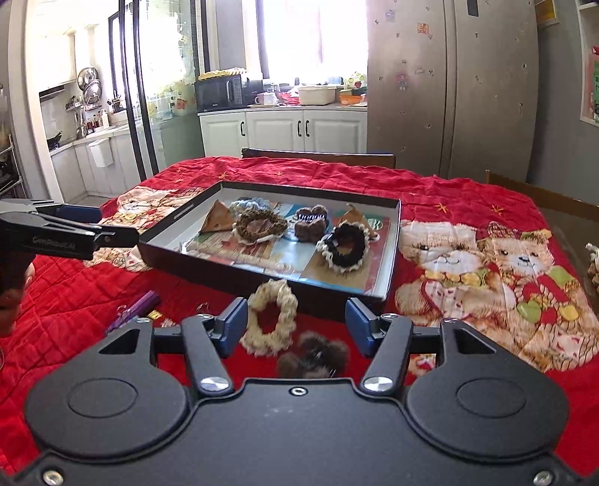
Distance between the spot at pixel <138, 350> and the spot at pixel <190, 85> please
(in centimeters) It's about 253 centimeters.
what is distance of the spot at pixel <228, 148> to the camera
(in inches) Estimated at 83 inches.
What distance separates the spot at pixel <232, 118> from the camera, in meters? The spot at pixel <232, 118> sits about 1.95 meters away.
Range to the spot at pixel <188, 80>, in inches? Roughly 78 inches from the viewpoint.
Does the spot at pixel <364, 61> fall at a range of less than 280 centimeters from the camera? yes
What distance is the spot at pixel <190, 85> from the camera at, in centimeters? 202 centimeters or so.
